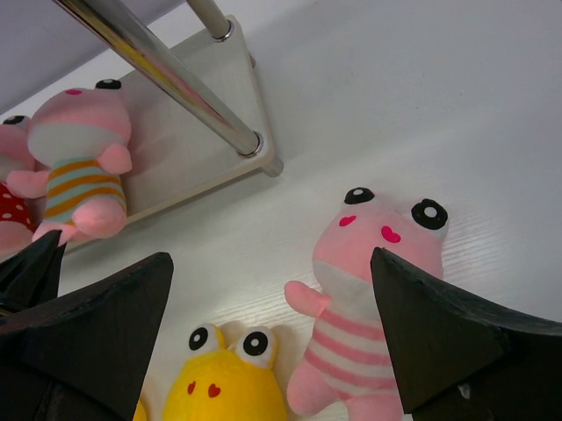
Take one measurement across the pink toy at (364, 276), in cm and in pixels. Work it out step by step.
Actual size ≈ 16.8 cm
Edges: (342, 400), (378, 199)
Apparent size = √((378 - 342)² + (400 - 199)²) = 204 px
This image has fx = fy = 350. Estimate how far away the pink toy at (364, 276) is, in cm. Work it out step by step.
Depth = focal length × actual size / apparent size = 350 × 16.8 / 204 = 28.8 cm
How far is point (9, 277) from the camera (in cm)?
30.3
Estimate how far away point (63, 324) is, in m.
0.08
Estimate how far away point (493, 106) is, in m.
0.34
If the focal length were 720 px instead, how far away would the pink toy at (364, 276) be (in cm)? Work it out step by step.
Depth = focal length × actual size / apparent size = 720 × 16.8 / 204 = 59.3 cm
